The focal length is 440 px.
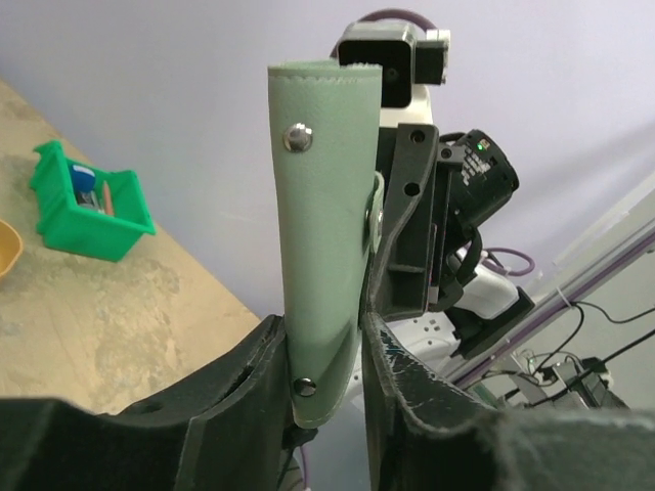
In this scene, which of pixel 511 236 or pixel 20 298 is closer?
pixel 20 298

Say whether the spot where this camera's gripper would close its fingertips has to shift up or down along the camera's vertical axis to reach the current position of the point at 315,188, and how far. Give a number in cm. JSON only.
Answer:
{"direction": "up", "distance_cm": 4.0}

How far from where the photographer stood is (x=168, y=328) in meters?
0.64

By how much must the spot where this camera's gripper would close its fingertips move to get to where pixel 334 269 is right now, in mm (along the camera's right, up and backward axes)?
(2, 20, 33)

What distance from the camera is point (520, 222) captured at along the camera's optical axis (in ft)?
2.59

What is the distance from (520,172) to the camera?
0.76 m

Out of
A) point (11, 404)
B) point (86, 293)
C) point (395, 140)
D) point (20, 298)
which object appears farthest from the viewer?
point (86, 293)

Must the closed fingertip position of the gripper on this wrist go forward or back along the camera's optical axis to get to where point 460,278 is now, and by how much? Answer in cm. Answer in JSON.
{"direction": "forward", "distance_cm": 22.0}

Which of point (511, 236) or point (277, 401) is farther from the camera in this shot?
point (511, 236)

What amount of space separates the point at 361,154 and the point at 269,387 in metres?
0.06

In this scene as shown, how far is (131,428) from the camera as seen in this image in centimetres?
4.1

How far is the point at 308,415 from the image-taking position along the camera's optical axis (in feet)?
0.45

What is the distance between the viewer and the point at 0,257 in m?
0.51

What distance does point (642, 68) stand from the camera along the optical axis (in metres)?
0.70

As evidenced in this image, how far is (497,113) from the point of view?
735mm

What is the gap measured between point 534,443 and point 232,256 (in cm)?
81.5

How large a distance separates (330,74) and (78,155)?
81.2 centimetres

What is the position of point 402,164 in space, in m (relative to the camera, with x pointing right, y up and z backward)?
(0.038, 0.041, -0.218)

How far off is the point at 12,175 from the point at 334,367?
676 mm

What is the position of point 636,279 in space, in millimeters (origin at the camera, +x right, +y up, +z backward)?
(1388, -154, -1894)

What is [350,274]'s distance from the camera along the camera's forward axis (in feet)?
0.39

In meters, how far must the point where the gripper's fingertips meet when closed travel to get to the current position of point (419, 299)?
0.10

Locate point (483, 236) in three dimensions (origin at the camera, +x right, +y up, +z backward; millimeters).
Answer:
(290, 16, -804)

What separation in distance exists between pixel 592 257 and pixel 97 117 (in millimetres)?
923

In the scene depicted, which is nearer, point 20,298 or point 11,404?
point 11,404

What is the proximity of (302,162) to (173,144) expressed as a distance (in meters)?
0.75

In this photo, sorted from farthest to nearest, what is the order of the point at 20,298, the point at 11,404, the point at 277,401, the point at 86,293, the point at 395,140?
the point at 86,293, the point at 20,298, the point at 395,140, the point at 277,401, the point at 11,404
